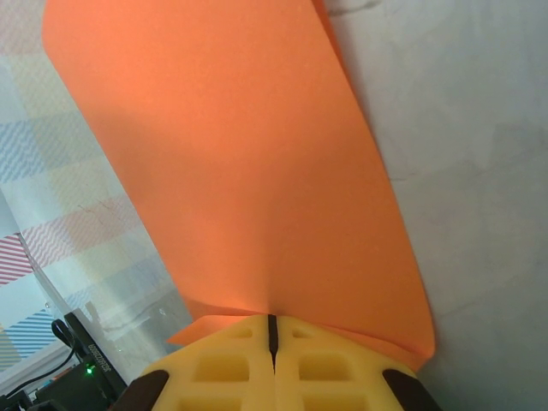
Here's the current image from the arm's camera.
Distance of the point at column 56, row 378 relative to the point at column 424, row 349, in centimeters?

Best guess: 44.0 cm.

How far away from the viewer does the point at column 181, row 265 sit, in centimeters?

Roughly 12.3 cm.

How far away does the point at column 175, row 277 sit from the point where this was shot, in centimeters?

I'd estimate 13.2 cm.

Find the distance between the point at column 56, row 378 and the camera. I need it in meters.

It's roughly 0.371 m from the lens.

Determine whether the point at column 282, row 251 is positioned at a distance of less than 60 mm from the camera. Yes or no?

No.

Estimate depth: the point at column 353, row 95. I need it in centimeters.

The depth is 5.4 cm.

